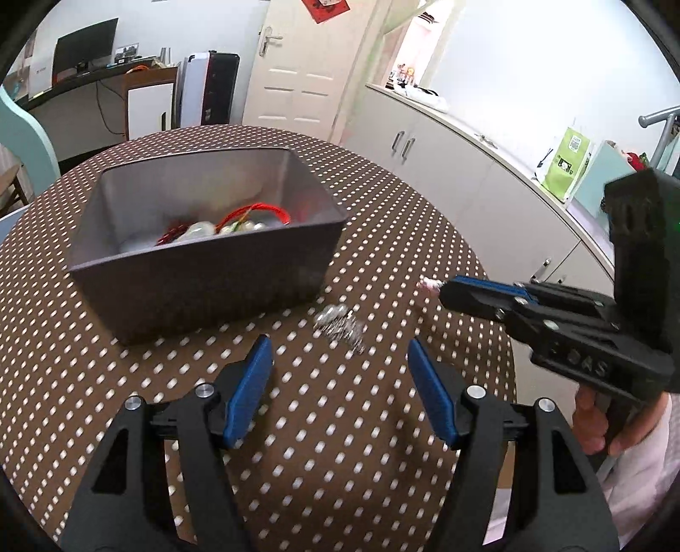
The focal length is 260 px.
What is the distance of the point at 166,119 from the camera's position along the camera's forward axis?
3.275 feet

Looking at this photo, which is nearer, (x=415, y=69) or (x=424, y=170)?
(x=424, y=170)

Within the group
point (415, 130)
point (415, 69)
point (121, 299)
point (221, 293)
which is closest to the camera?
point (121, 299)

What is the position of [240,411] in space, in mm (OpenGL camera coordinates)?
(-32, -45, -72)

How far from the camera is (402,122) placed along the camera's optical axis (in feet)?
3.10

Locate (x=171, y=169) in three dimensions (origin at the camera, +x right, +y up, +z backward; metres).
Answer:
(-0.114, 0.071, -0.140)

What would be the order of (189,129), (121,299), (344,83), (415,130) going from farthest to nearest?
(344,83)
(415,130)
(189,129)
(121,299)

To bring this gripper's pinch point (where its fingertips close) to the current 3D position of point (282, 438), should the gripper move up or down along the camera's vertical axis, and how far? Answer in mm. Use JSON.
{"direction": "down", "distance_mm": 49}

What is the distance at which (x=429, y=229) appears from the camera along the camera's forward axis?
291mm

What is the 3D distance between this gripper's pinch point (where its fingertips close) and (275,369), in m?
0.04

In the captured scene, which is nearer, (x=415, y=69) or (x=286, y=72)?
(x=286, y=72)

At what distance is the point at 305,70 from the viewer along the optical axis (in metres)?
1.58

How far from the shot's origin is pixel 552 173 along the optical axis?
0.66m

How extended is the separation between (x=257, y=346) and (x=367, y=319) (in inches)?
3.63

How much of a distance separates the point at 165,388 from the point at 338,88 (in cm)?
239.5

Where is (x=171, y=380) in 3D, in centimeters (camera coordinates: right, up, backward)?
(-9.1, -5.7, -11.0)

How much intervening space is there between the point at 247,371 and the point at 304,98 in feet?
7.44

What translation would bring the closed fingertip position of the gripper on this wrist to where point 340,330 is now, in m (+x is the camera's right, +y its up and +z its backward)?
(0.000, -0.002, -0.034)

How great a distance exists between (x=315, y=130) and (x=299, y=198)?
2283mm

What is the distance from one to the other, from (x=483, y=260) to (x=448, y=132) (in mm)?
478

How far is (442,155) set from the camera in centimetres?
84.4

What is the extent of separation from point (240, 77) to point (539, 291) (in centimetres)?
219.4

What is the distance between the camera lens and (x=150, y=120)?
94.0cm

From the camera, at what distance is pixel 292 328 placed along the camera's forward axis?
6.20 inches

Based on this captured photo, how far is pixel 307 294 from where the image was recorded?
0.17 metres

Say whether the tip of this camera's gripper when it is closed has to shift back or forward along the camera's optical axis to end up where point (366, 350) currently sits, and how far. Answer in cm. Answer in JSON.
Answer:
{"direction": "forward", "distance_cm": 3.1}

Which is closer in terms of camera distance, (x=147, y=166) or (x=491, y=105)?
(x=147, y=166)
